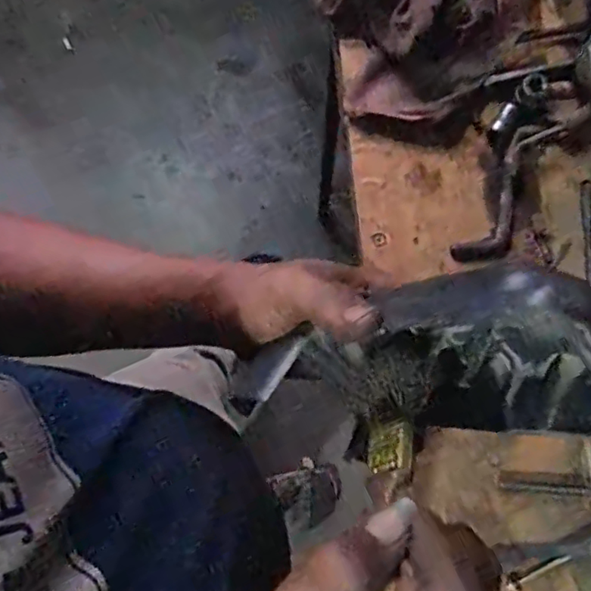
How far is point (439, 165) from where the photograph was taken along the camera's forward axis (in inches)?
24.50

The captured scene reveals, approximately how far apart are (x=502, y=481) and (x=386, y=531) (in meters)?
0.356

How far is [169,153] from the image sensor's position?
147.4 cm

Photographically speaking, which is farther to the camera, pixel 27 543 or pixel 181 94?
pixel 181 94

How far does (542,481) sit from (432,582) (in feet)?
1.220

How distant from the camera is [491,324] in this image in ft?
0.973

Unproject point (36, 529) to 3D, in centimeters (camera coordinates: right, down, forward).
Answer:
(-9.1, 8.3, 22.1)

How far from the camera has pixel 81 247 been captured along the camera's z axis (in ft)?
1.183

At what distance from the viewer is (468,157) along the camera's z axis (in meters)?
0.623

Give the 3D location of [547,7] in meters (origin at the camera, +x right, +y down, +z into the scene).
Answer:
(0.280, -0.319, 0.647)

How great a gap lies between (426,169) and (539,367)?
0.367 metres

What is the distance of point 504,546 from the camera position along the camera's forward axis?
1.722ft

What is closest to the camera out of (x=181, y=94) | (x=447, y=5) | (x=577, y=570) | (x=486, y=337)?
(x=486, y=337)

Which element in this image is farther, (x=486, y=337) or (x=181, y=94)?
(x=181, y=94)

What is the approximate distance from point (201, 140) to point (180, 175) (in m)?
0.099

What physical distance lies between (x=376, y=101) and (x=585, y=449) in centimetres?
40.2

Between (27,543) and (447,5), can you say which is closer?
(27,543)

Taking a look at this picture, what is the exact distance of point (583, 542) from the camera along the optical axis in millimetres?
525

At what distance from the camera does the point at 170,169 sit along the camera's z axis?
1.474m

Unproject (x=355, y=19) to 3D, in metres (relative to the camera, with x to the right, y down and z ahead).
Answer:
(0.067, -0.300, 0.650)

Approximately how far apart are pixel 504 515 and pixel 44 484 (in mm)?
434

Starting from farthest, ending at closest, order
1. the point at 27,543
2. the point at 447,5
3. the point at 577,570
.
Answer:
1. the point at 447,5
2. the point at 577,570
3. the point at 27,543

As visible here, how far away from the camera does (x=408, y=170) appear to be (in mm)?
620
